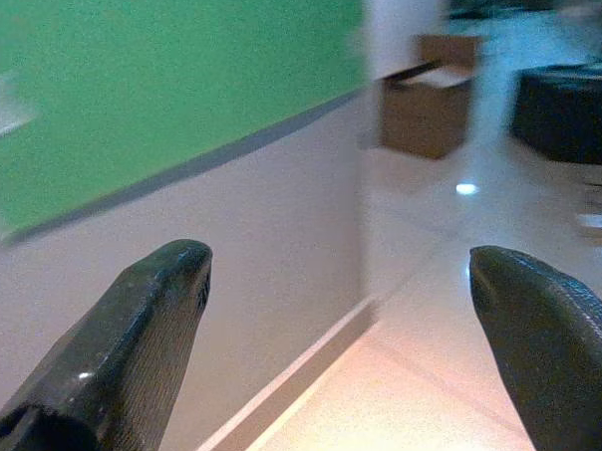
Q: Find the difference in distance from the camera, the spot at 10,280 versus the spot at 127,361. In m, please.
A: roughly 0.324 metres
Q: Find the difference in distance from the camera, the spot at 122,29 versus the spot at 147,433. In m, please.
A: roughly 0.301 metres
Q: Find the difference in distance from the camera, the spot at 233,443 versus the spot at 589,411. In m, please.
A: roughly 0.717 metres
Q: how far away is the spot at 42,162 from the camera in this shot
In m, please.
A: roughly 0.364 metres
